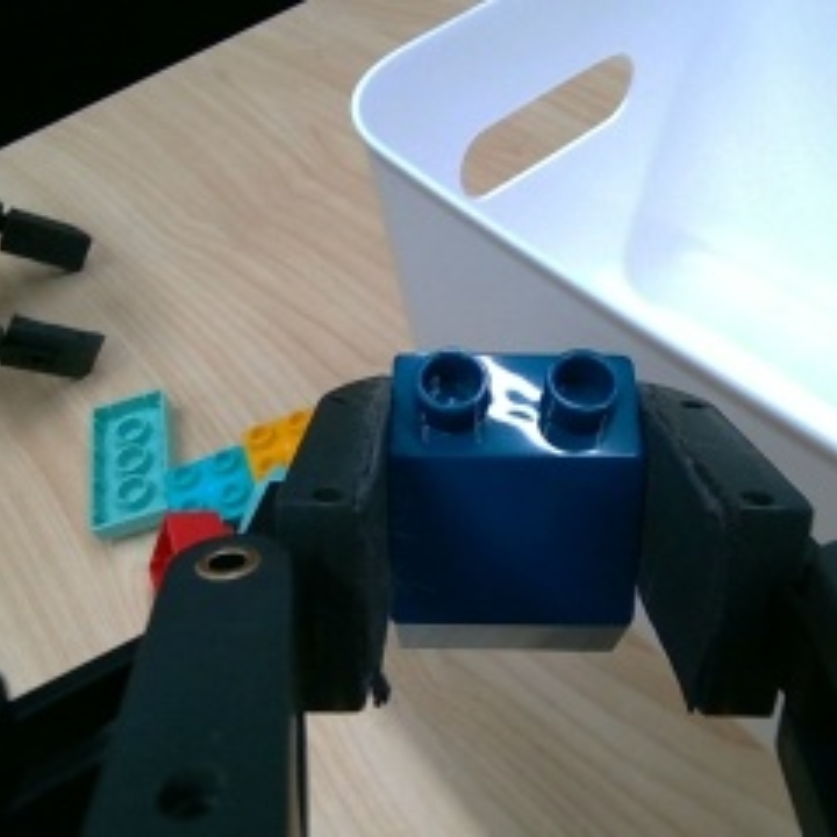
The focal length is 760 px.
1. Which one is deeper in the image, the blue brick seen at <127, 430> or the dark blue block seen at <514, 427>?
the blue brick
